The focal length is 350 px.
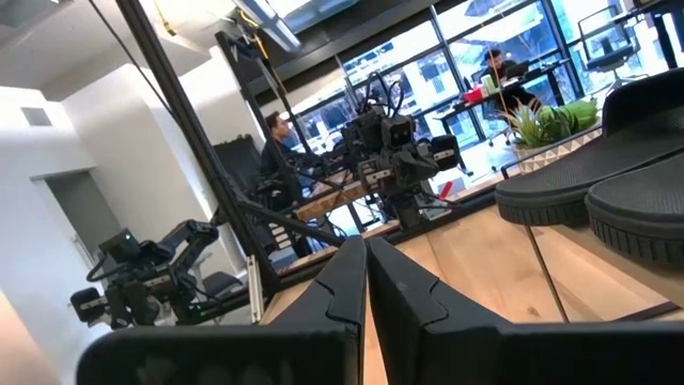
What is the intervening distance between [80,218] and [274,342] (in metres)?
4.352

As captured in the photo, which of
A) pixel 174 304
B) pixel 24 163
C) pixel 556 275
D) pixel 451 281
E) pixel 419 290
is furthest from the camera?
pixel 24 163

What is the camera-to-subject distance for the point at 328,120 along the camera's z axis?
180.99 inches

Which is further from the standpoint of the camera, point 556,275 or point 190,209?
point 190,209

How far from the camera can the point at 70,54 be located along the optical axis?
326.9 cm

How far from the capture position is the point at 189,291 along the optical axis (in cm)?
88.7

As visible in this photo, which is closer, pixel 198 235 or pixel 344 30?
pixel 198 235

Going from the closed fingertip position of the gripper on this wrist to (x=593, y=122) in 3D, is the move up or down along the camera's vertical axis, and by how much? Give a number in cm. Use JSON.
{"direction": "up", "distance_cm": 12.5}

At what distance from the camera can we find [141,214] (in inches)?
147.16

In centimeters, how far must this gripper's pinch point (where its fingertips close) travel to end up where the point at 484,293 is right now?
38.9

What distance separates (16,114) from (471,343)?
4561 millimetres

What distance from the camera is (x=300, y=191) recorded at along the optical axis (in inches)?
82.11

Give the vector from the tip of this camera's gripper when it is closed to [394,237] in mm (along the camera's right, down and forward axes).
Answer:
(113, 81, 672)

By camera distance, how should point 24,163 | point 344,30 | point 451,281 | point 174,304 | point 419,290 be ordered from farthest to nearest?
point 344,30, point 24,163, point 174,304, point 451,281, point 419,290

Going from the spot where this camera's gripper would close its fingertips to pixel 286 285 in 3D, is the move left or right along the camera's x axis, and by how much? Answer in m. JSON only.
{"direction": "left", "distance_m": 0.136}

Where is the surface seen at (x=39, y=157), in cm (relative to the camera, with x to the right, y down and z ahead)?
(-290.5, -34.5, 333.5)

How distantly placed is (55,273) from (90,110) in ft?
5.596

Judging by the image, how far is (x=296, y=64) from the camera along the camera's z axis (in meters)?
4.561

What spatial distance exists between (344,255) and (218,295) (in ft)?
3.082

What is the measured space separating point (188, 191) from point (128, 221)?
2.646ft

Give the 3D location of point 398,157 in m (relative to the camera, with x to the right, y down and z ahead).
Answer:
(0.096, -0.059, 0.574)

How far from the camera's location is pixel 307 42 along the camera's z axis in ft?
14.724

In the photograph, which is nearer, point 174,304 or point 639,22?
point 174,304

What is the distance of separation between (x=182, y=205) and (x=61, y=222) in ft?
3.522

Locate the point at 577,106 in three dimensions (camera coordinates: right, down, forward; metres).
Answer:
(0.369, -0.135, 0.536)

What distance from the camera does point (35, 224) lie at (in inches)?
121.21

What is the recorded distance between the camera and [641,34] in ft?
12.516
